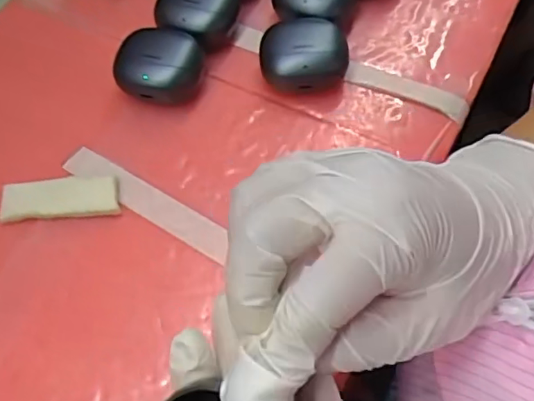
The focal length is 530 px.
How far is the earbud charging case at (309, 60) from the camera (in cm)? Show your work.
Edges: (259, 55), (349, 55)
Physical size ≈ 5.9 cm
Apparent size = 349 − 259 = 90 px
Depth = focal length × physical size ÷ apparent size = 530 × 5.9 ÷ 90 = 34.7 cm
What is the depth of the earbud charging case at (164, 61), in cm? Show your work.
Edges: (113, 65), (204, 65)
Physical size ≈ 6.0 cm
Apparent size = 204 − 113 = 91 px
Depth = focal length × physical size ÷ apparent size = 530 × 6.0 ÷ 91 = 34.9 cm
